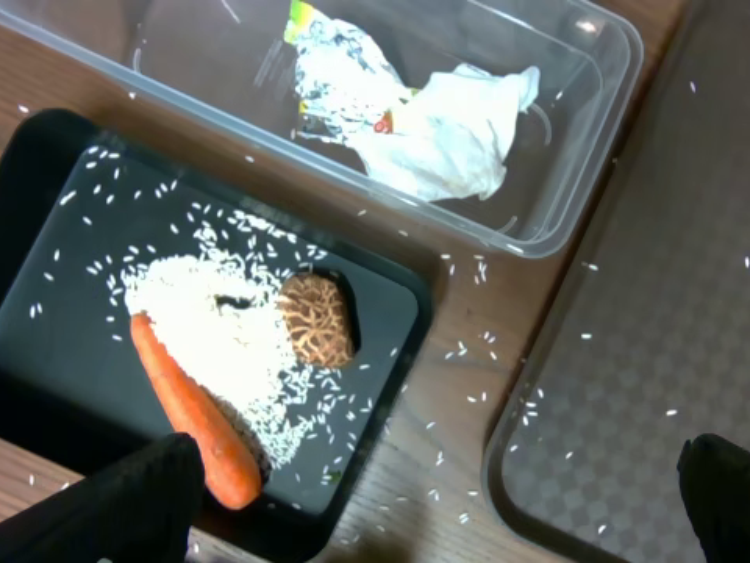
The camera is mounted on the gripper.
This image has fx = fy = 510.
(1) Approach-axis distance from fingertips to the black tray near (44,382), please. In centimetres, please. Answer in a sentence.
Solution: The black tray near (44,382) lies ahead of the gripper tips, along the gripper axis, by 19.5 cm.
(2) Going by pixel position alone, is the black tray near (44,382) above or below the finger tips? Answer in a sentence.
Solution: The black tray near (44,382) appears above the finger tips in the image.
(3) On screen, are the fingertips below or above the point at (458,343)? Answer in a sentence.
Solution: The fingertips appear below the point at (458,343) in the image.
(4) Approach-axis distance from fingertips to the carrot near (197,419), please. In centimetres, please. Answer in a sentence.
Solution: The carrot near (197,419) lies ahead of the gripper tips, along the gripper axis, by 17.0 cm.
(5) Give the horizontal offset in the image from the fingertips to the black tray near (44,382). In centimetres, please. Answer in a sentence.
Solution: The lateral shift required before the jaws line up with the black tray near (44,382) is 26.3 cm to the left.
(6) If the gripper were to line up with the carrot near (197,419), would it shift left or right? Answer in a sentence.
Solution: With the gripper as reference, the carrot near (197,419) sits to the left.
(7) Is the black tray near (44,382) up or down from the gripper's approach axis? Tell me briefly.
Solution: It's down in the gripper's frame.
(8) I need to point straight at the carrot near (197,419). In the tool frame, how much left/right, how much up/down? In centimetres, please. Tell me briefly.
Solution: Shift 15.2 cm to the left and 14.0 cm down.
